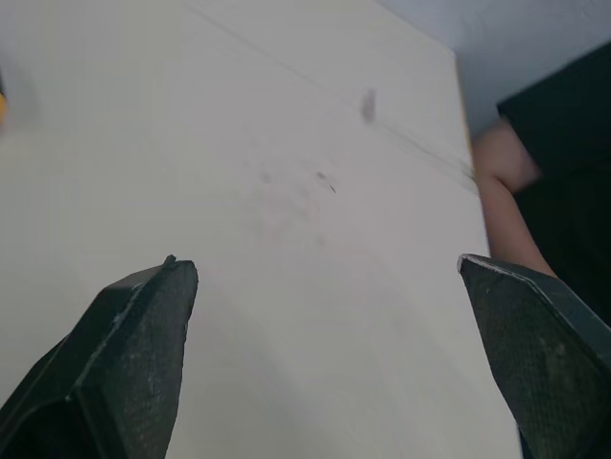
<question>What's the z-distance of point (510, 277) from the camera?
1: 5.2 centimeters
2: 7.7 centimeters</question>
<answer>2</answer>
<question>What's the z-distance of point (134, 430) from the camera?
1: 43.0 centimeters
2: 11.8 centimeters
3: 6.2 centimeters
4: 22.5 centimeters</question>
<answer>3</answer>
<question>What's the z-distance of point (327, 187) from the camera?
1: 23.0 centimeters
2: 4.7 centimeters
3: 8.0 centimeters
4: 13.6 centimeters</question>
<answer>1</answer>
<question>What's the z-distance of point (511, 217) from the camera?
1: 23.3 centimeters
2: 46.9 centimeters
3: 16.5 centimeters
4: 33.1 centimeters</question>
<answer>2</answer>
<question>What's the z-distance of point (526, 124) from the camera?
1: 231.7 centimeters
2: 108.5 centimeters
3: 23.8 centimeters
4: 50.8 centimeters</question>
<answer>4</answer>
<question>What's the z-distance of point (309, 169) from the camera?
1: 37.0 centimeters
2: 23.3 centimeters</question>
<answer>2</answer>
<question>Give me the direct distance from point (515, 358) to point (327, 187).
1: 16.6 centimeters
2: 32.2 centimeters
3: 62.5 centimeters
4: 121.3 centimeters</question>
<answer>1</answer>
